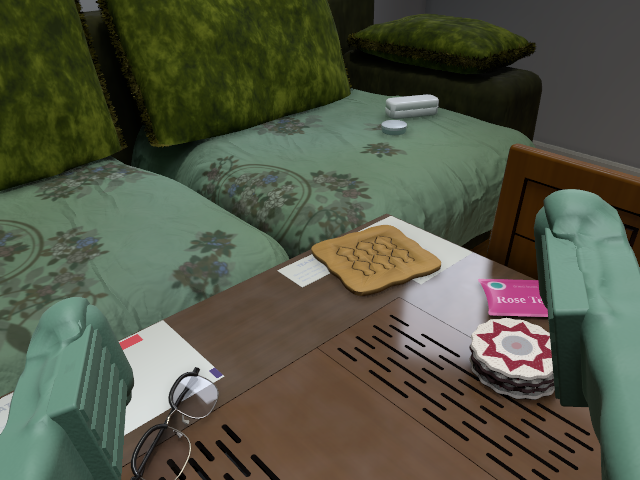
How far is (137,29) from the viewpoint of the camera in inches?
57.90

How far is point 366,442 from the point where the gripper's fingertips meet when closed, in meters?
0.397

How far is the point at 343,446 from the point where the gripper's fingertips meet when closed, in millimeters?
393

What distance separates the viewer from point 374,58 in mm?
2096

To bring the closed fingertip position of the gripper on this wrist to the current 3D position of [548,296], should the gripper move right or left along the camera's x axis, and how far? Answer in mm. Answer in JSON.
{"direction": "right", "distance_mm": 41}

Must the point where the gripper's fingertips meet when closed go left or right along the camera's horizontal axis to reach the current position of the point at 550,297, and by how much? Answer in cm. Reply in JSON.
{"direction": "right", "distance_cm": 4.1}

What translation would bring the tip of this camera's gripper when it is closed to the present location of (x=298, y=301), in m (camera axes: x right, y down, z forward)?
(-0.026, 0.061, 0.540)

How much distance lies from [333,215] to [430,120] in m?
0.655

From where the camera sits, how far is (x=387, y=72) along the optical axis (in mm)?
2042

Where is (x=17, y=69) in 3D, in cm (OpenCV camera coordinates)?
(-68.3, -38.5, 126.0)

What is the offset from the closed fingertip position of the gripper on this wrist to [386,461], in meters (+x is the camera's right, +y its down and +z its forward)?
(0.057, 0.176, 0.341)

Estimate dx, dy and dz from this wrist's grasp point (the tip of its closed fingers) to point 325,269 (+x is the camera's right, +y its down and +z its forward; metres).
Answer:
(0.007, 0.025, 0.600)

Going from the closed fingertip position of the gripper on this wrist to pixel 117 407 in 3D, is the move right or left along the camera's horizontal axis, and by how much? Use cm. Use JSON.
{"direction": "left", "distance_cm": 4.5}

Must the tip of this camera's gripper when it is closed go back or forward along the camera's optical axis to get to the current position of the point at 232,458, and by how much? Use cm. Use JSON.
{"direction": "forward", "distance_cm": 35.6}

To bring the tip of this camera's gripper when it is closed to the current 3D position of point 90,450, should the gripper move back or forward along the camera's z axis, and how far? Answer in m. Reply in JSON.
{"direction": "back", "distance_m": 0.029}

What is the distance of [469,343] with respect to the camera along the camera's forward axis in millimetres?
605

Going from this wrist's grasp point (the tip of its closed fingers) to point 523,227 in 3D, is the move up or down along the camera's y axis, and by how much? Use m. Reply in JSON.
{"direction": "up", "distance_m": 0.030}

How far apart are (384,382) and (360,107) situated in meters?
1.368

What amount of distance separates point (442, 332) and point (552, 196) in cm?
52.4

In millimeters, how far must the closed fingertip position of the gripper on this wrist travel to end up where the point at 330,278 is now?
583
